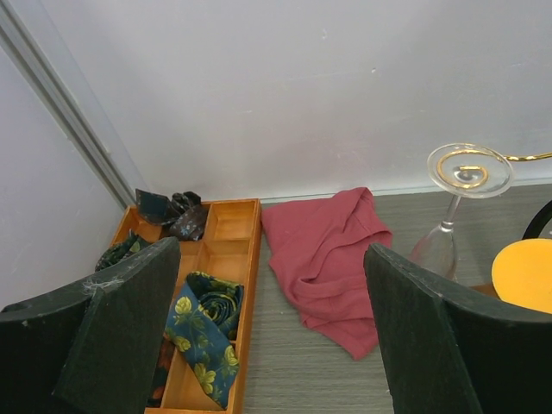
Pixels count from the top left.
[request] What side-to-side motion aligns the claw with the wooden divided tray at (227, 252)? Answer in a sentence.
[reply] To be in line with the wooden divided tray, the fingertips should slide 8.3 cm to the left.
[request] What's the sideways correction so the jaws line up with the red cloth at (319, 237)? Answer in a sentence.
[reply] The sideways correction needed to align the end effector with the red cloth is 7.2 cm to the right.
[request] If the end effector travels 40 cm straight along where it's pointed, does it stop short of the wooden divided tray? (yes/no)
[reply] No.
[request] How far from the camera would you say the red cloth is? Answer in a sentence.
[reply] The distance between the lens and the red cloth is 55.0 cm.
